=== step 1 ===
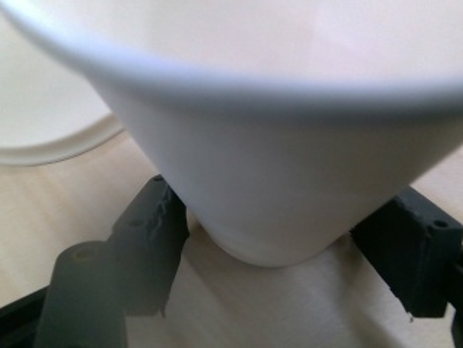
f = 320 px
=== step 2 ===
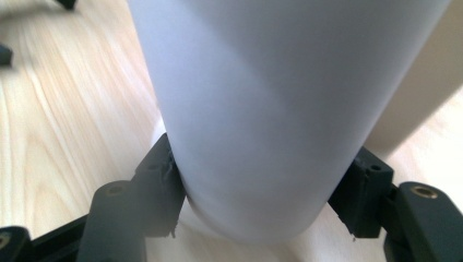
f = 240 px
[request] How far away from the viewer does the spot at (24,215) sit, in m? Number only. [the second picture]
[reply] 0.126
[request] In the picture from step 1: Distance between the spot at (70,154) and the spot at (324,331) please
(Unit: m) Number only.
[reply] 0.115
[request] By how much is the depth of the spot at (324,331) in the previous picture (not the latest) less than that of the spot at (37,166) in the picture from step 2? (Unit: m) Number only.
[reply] 0.047
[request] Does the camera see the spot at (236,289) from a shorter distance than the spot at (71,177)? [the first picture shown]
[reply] yes
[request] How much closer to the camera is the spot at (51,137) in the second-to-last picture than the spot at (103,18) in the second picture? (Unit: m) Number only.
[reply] 0.128
